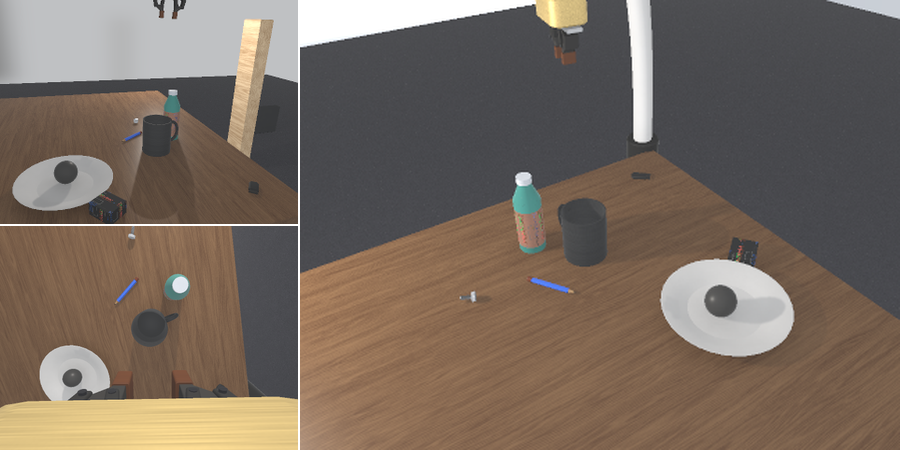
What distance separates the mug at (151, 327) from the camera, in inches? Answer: Roughly 20.0 inches
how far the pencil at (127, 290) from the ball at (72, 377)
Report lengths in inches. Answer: Roughly 12.1 inches
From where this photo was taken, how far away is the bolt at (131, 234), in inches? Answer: Roughly 17.4 inches
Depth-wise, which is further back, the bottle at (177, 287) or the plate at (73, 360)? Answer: The plate
